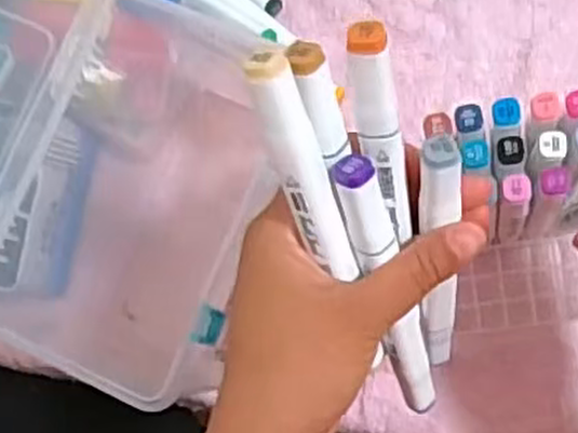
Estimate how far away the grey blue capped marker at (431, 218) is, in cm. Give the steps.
Edge pixels: (440, 134), (440, 366)
Physical size across the line of sight ≈ 9.9 cm
Size in pixels = 366 − 134 = 232 px
Focal length ≈ 830 px
Depth = focal length × physical size / size in pixels = 830 × 9.9 / 232 = 35.4 cm
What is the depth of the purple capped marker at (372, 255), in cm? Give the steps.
Edge pixels: (347, 154), (428, 410)
Physical size across the line of sight ≈ 11.3 cm
Size in pixels = √((428 − 347)² + (410 − 154)²) = 269 px
Depth = focal length × physical size / size in pixels = 830 × 11.3 / 269 = 34.9 cm
